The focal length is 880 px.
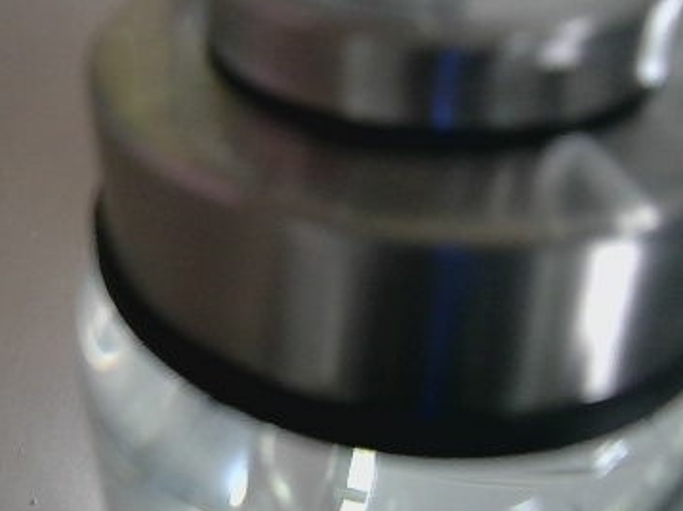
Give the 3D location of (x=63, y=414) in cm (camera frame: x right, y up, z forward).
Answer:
(-18.7, -10.8, 58.4)

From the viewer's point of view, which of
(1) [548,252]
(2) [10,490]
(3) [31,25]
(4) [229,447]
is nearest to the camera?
(4) [229,447]

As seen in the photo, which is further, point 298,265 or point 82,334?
point 82,334

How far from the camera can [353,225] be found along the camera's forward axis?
0.313 metres

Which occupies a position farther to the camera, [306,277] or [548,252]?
[548,252]

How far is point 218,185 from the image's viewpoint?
32.4cm

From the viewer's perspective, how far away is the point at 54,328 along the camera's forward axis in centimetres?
53.9

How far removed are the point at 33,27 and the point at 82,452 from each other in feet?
1.093

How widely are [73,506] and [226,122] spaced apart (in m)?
0.402

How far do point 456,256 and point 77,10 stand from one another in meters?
0.283

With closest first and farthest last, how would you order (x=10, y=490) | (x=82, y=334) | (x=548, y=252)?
(x=548, y=252), (x=10, y=490), (x=82, y=334)

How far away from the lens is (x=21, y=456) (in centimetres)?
52.7

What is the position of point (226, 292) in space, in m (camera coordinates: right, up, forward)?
(-0.043, -0.014, 0.325)

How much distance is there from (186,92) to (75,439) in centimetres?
33.9

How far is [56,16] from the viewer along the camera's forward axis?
459 millimetres

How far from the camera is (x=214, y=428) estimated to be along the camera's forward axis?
1.039ft

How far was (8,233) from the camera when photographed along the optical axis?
1.484 feet

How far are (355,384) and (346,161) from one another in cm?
8.4

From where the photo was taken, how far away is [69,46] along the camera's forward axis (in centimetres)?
48.2

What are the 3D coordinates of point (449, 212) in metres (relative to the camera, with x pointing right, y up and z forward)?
(0.039, 0.016, 0.327)

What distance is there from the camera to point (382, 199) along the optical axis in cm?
32.3

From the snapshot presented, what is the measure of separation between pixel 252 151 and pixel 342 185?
38 mm

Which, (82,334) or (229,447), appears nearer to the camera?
(229,447)
